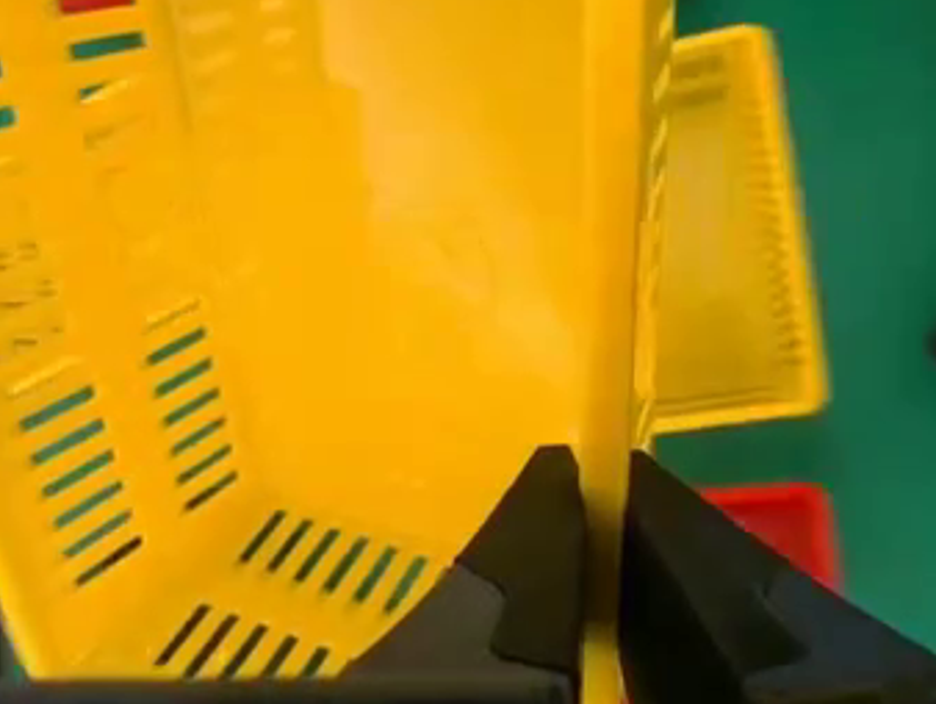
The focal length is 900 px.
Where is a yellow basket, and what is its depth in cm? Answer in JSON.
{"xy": [740, 350], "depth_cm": 40.3}
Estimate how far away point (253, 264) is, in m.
0.196
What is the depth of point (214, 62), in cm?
17.6
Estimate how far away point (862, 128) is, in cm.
39.7
